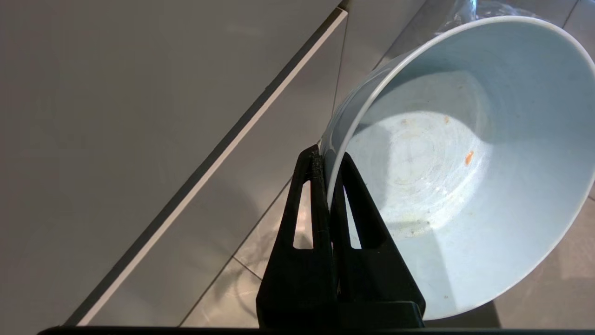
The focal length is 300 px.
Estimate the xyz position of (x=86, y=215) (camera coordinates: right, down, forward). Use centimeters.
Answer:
(-13.9, 2.7, 20.2)

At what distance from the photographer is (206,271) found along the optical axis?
50.3cm

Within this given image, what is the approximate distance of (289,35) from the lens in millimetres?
293

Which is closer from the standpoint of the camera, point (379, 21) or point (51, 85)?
point (51, 85)

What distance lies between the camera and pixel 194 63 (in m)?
0.207

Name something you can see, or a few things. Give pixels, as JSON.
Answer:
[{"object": "bowl", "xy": [465, 163]}]

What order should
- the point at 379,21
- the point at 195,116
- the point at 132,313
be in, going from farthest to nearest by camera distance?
the point at 379,21, the point at 132,313, the point at 195,116

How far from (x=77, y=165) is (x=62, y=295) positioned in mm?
118

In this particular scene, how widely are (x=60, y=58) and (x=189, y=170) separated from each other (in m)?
0.149

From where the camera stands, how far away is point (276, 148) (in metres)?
0.456

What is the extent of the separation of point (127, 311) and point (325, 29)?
39.2 cm

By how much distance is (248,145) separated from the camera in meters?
0.357

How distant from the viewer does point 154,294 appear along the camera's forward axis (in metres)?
0.366

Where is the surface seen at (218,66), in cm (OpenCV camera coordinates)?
(-5.8, -8.1, 22.9)

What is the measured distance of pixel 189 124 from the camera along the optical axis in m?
0.241

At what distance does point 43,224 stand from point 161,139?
0.282 feet

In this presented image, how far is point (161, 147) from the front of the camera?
0.228m

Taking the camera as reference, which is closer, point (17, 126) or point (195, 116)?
point (17, 126)
